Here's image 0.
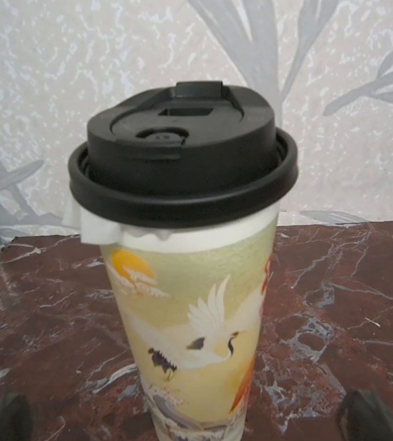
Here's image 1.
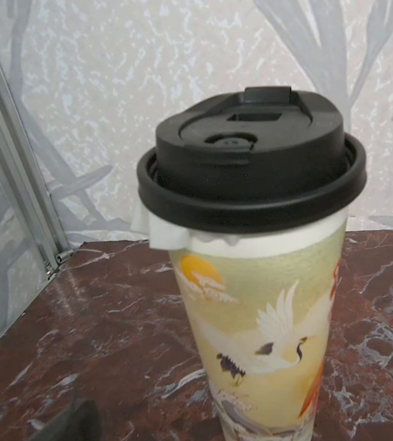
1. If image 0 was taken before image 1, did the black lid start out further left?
Yes
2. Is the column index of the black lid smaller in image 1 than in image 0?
No
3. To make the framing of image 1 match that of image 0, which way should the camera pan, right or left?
Right
